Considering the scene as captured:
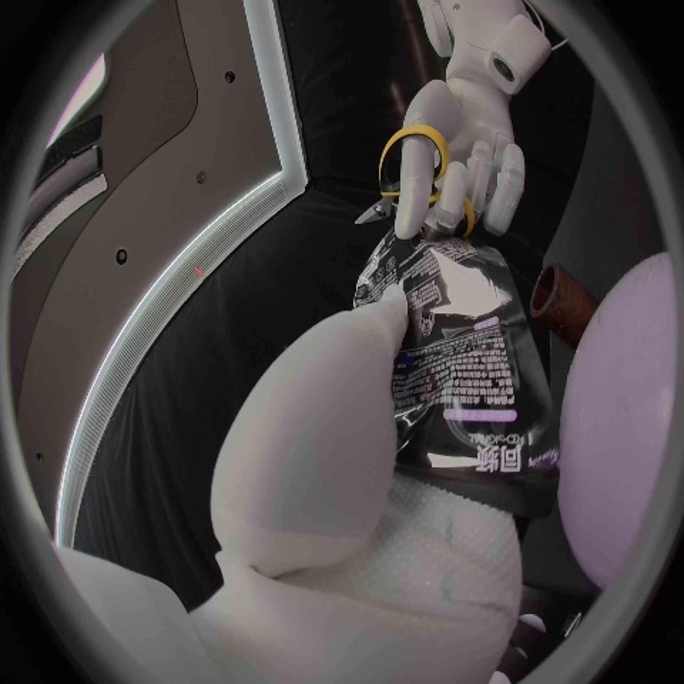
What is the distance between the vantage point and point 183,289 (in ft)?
3.258

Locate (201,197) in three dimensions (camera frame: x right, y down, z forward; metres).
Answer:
(-0.883, -0.718, 0.887)

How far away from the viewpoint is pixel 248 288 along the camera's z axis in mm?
976

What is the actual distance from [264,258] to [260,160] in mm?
624

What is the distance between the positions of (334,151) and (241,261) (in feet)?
3.036

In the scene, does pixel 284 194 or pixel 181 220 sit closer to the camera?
pixel 181 220

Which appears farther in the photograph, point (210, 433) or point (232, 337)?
point (232, 337)

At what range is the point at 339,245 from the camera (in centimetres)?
103.0

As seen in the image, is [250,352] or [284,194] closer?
[250,352]

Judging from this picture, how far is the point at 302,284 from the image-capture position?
3.022 ft

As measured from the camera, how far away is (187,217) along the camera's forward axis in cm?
86.6

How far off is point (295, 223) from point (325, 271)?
1.792 ft

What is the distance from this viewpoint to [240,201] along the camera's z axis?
1.103 m

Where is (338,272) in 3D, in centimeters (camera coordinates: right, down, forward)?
(-2.6, -26.9, 92.2)

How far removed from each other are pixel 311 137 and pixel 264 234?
721 mm

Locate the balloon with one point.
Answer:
(627,413)

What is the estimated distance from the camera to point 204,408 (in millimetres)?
676

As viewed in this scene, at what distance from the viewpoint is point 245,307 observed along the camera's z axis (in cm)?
90.9

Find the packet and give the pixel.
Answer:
(459, 371)
